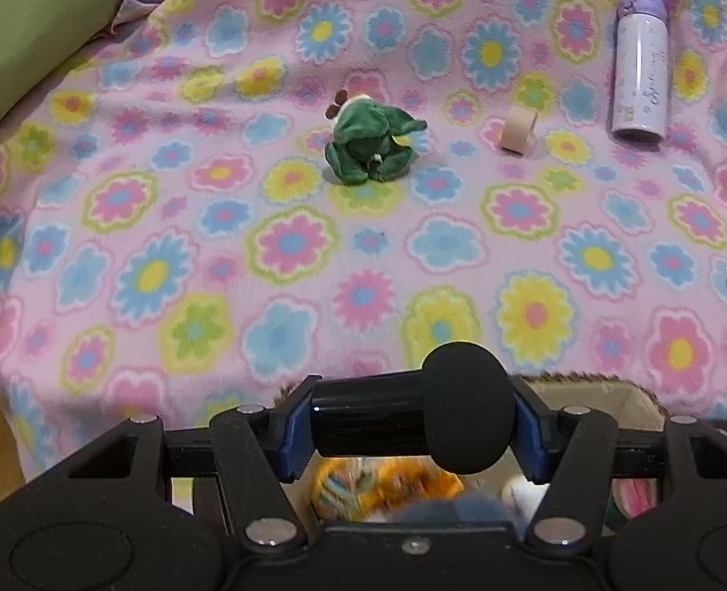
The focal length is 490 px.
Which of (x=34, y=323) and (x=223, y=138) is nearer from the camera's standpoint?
(x=34, y=323)

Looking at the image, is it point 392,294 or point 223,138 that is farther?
point 223,138

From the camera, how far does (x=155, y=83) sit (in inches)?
18.84

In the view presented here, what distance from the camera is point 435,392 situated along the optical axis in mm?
123

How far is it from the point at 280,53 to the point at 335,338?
0.360m

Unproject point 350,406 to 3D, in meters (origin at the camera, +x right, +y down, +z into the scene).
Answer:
(-0.004, 0.029, 0.127)

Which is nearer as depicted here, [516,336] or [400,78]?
[516,336]

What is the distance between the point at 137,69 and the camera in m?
0.466

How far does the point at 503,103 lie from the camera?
50.1 cm

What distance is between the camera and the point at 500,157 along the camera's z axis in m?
0.452

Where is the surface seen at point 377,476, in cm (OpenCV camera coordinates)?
(0.6, 9.6, 24.7)

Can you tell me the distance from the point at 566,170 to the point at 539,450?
40.4 centimetres

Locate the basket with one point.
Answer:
[596, 403]

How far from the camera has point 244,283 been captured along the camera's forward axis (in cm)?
33.2

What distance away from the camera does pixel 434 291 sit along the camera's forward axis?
12.46 inches

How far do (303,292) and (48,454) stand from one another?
0.234 metres

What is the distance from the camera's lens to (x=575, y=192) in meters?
0.406

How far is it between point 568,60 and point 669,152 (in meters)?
0.158

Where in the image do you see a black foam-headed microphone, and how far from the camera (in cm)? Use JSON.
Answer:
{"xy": [466, 408], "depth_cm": 12.1}
